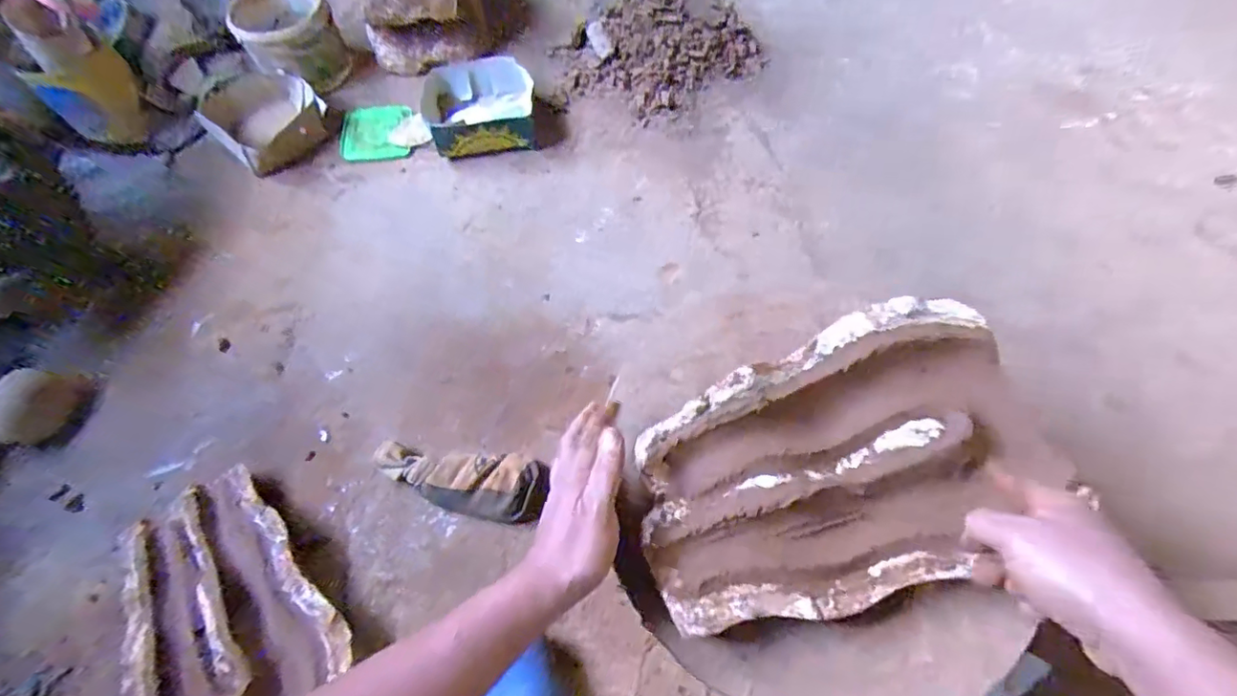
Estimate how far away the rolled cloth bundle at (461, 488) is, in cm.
76.8
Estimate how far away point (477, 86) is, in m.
1.038
